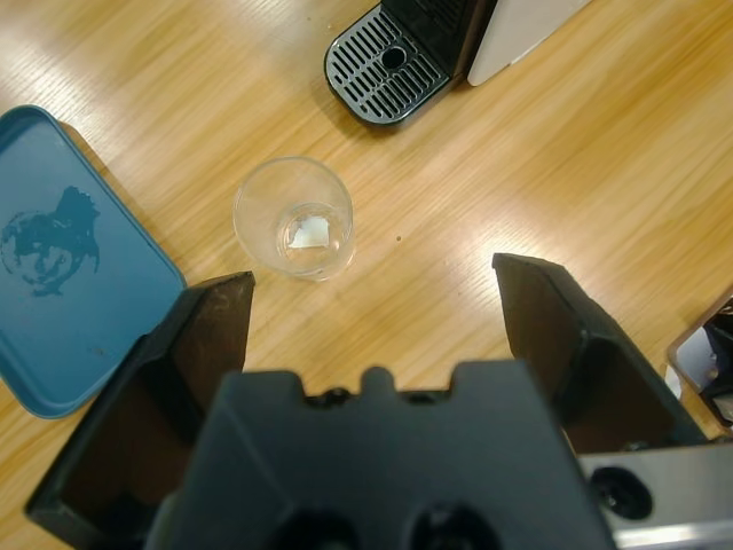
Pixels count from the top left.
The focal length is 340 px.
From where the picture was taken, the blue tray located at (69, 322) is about 11.0 in away.
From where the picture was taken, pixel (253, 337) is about 11.0 in away.
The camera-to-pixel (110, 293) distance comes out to 11.0 in.
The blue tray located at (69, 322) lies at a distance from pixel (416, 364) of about 11.4 in.
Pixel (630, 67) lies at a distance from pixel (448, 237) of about 8.5 in.
